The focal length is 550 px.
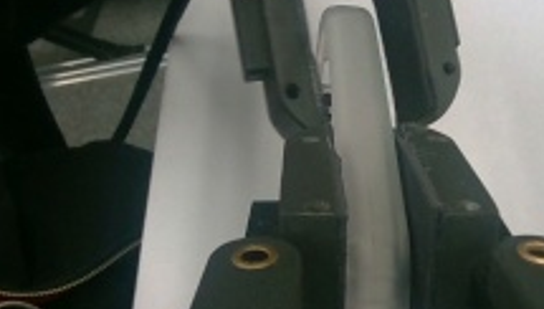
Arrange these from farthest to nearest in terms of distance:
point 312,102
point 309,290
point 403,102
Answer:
point 403,102 > point 312,102 > point 309,290

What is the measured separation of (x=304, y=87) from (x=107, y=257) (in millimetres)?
241

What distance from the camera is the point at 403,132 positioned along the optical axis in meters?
0.105

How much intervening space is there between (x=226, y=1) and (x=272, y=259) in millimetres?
367

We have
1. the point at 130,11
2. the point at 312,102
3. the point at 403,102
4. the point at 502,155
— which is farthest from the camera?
the point at 130,11

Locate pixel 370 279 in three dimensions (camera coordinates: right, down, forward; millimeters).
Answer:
(16, 20, 87)

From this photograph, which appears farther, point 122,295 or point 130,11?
point 130,11

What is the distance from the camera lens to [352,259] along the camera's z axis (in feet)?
0.293

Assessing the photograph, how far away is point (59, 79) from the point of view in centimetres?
147.8

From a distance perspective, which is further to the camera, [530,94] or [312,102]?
[530,94]

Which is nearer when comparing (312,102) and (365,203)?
(365,203)

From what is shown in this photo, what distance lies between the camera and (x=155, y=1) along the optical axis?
1.549 m

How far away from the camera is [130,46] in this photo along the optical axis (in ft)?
4.785

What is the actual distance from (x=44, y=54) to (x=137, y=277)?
1412 millimetres

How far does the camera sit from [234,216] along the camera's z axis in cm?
30.1

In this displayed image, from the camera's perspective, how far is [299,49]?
0.398 feet

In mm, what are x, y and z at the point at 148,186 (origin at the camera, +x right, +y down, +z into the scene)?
(-79, 21, 363)

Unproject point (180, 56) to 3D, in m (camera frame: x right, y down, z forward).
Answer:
(-0.061, -0.067, 0.391)

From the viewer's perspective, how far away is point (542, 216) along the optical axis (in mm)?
253

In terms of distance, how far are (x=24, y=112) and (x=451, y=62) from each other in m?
0.412

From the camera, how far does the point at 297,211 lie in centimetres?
7.9

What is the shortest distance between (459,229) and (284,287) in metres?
0.027
